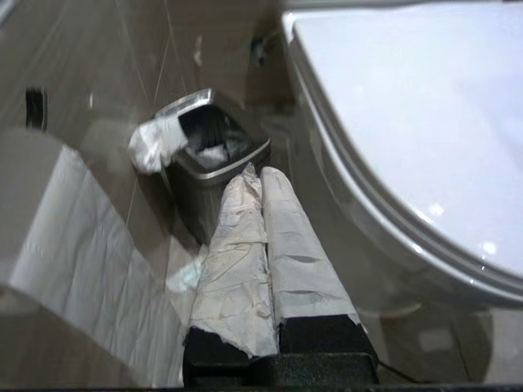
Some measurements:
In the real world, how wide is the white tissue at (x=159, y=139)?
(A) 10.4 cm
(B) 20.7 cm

A

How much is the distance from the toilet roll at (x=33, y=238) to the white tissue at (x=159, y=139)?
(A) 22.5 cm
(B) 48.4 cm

B

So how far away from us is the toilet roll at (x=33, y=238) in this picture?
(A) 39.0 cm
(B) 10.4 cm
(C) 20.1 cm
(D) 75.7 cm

C

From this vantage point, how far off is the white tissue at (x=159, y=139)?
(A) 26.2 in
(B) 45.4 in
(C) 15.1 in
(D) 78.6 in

A

